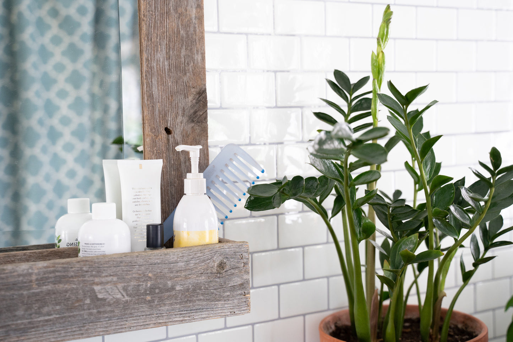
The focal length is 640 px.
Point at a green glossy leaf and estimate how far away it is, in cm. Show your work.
Location: (325, 168)
Endpoints: (309, 156), (343, 181)
Apparent span = √((343 − 309)² + (181 − 156)²) = 42 px
Physical span ≈ 7.0 cm
Depth = focal length × physical span / apparent span = 640 × 7.0 / 42 = 106.7 cm
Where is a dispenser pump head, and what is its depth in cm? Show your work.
Location: (194, 175)
Endpoints: (189, 145), (196, 194)
Apparent span = √((196 − 189)² + (194 − 145)²) = 49 px
Physical span ≈ 8.6 cm
Depth = focal length × physical span / apparent span = 640 × 8.6 / 49 = 112.3 cm
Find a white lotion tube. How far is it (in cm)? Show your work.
Location: (140, 197)
Endpoints: (139, 250), (141, 160)
Apparent span = √((141 − 139)² + (250 − 160)²) = 90 px
Physical span ≈ 15.9 cm
Depth = focal length × physical span / apparent span = 640 × 15.9 / 90 = 113.1 cm
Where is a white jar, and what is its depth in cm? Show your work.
Location: (103, 232)
Endpoints: (90, 255), (115, 204)
Apparent span = √((115 − 90)² + (255 − 204)²) = 57 px
Physical span ≈ 9.5 cm
Depth = focal length × physical span / apparent span = 640 × 9.5 / 57 = 106.7 cm
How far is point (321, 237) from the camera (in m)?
1.413
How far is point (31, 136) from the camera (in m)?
1.147
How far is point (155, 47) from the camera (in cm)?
122.3
